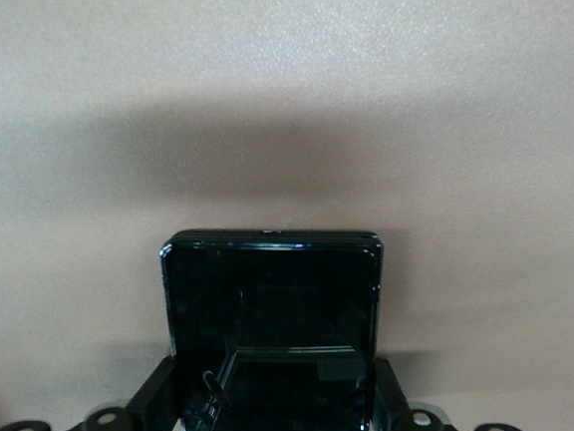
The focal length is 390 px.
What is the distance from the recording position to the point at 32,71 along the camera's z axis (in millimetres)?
118

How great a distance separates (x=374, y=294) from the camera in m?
0.125

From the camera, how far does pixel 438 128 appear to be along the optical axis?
0.390ft

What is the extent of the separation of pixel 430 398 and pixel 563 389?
5.3 centimetres

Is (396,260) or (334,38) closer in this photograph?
(334,38)

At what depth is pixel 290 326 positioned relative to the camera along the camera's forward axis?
0.129 m

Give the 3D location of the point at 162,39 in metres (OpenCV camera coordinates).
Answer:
(-0.036, -0.051, 0.114)

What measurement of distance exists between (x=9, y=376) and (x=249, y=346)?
0.327 feet

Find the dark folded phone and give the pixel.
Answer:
(270, 322)

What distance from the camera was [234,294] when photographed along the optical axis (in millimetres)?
126

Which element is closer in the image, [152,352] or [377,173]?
[377,173]

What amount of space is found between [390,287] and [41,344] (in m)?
0.133

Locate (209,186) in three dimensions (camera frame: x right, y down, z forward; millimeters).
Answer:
(-25, -9, 127)

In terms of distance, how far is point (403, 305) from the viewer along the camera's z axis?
0.138 metres

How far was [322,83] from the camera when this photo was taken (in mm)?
116

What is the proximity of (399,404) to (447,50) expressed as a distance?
0.107 metres

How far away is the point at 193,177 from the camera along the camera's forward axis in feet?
0.414
